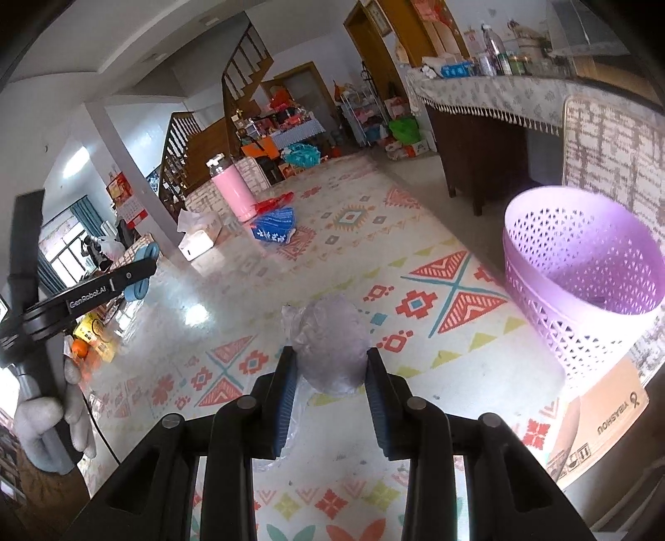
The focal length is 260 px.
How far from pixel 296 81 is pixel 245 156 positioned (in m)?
2.719

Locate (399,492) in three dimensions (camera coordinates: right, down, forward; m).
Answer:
(0.043, 0.123, 0.113)

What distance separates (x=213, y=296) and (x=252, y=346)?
0.178 m

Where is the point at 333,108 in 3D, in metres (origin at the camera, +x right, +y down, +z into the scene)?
(0.089, -3.367, 3.960)

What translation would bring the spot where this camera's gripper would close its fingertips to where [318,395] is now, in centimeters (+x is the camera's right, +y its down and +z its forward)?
(-0.9, 4.9, 6.1)

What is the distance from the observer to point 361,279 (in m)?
0.269

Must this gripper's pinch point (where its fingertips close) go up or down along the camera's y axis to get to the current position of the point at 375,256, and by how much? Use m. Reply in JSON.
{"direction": "up", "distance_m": 0.072}

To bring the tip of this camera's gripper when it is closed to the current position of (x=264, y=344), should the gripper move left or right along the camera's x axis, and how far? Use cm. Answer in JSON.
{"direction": "left", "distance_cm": 6.9}

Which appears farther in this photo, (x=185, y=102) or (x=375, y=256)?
(x=185, y=102)

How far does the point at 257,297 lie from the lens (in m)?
0.332

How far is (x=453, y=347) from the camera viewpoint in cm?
16.9

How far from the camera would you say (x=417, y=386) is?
16.2 cm

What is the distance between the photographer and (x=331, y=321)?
11.7 cm

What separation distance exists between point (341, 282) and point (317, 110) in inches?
196.89

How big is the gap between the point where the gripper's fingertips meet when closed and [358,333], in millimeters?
24

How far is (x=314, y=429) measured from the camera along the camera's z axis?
170 mm

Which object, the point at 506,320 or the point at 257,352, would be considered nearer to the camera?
the point at 506,320

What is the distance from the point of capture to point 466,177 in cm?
132.5

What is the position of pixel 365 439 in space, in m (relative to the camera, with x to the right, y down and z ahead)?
(0.025, 0.102, 0.149)

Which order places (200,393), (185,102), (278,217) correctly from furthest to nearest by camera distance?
(185,102)
(278,217)
(200,393)

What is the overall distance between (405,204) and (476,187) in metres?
1.363

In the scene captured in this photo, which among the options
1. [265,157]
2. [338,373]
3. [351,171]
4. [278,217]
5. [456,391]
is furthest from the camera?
[265,157]

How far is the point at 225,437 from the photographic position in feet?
0.190

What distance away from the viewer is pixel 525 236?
251 millimetres

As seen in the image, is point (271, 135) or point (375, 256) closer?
point (375, 256)

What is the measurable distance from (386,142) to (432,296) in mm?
3369

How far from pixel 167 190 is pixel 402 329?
4.002 meters
